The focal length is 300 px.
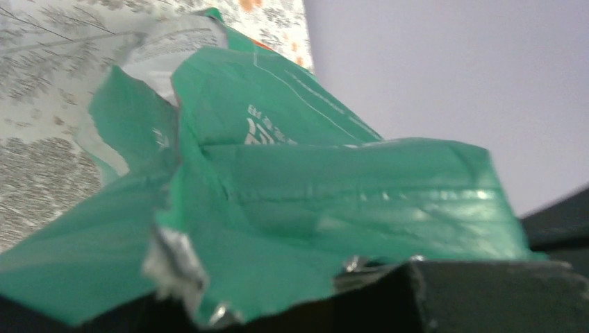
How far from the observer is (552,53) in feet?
1.859

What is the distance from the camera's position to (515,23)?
574mm

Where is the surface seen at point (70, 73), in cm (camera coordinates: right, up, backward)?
(-19.8, 8.4, -25.9)

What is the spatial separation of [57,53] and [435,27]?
65.9 cm

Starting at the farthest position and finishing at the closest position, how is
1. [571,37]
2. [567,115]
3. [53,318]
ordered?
[567,115], [571,37], [53,318]

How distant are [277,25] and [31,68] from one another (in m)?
0.439

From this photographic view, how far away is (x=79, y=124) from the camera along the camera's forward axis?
0.264 m

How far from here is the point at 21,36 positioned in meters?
0.230

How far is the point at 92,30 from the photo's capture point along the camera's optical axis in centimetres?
27.6

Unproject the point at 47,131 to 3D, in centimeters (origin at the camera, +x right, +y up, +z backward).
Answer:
(-20.5, 3.2, -24.3)

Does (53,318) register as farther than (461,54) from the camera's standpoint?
No

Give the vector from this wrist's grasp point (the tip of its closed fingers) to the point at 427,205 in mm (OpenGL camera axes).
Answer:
(35, 10, 75)

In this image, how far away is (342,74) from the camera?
2.441 ft

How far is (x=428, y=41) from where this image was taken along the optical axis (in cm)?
64.3

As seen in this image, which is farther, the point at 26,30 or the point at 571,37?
the point at 571,37

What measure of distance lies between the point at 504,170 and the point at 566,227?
692mm

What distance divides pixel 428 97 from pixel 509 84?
156 millimetres

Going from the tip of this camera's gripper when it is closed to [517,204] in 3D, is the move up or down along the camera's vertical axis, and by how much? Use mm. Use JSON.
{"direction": "down", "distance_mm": 62}

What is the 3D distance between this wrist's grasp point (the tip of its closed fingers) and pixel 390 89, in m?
0.642

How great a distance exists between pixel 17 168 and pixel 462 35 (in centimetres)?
73.6

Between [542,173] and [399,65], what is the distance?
1.289 feet

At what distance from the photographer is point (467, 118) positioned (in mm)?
669

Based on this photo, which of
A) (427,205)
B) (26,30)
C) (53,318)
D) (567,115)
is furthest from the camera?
(567,115)

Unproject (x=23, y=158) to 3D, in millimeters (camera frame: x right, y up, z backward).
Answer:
(-212, 9, -229)

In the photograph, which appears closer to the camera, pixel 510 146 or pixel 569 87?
pixel 569 87

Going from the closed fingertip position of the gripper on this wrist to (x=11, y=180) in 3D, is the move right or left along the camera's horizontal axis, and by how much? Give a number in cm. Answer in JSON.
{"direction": "left", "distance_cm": 21.2}

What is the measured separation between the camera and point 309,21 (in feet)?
2.381
